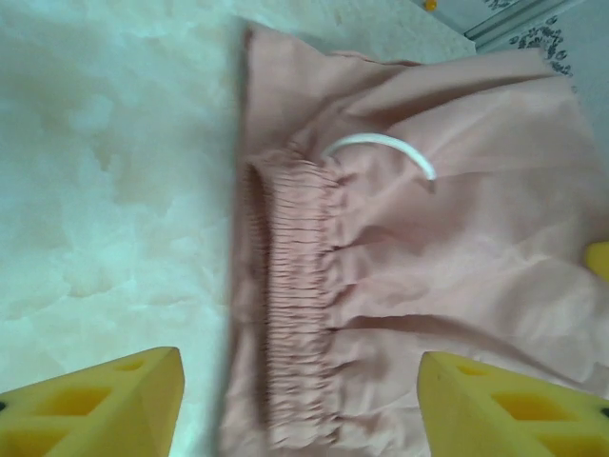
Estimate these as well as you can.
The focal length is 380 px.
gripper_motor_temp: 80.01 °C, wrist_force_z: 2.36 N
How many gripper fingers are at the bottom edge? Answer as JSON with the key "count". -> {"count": 2}
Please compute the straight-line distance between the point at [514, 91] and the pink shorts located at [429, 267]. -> roughly 132 mm
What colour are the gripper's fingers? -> Yellow
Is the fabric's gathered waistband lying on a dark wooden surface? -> No, the surface is pale and marble-like, not dark wood.
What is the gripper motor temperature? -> The gripper motor temperature is 80.01 °C.
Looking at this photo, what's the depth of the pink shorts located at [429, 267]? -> roughly 224 mm
